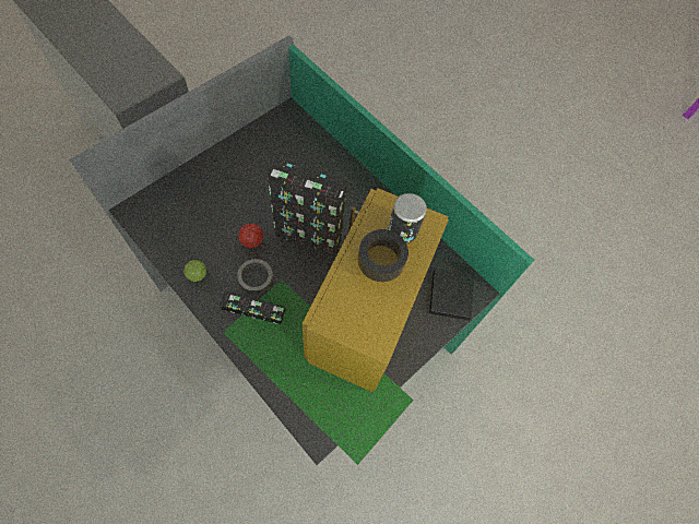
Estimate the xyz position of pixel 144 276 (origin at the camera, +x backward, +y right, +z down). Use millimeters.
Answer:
(-2149, -840, 60)

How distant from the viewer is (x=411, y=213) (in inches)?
45.57

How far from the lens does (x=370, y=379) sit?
4.182ft

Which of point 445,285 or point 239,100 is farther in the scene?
point 239,100

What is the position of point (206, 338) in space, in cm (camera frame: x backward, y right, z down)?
(-205.3, -55.8, 30.2)

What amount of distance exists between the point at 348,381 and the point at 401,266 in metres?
0.39

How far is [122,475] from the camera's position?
5.987 ft

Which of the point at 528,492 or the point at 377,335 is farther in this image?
the point at 528,492

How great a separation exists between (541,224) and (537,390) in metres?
0.76

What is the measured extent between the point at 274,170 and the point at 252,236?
0.27m

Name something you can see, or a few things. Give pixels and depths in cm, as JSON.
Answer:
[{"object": "box", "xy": [252, 308], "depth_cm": 142.0}]

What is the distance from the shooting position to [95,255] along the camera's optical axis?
2175mm

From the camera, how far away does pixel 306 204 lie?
1.34 meters

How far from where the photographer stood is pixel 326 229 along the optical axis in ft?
4.67

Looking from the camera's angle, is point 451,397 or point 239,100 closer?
point 239,100

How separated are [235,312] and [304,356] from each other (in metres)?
0.23

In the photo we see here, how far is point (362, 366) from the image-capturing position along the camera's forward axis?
1210 millimetres

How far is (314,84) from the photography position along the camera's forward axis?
1.62 metres
